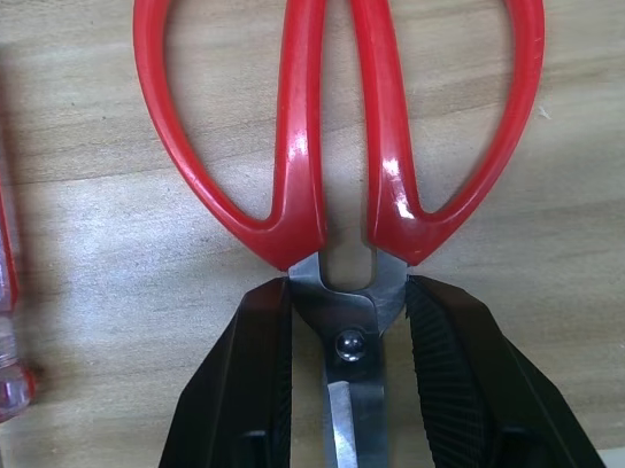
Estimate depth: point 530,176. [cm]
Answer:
About 10.3 cm
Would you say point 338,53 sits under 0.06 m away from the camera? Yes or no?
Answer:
No
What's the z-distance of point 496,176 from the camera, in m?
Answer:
About 0.098 m
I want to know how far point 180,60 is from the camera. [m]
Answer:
About 0.101 m
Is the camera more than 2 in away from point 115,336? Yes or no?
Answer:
Yes
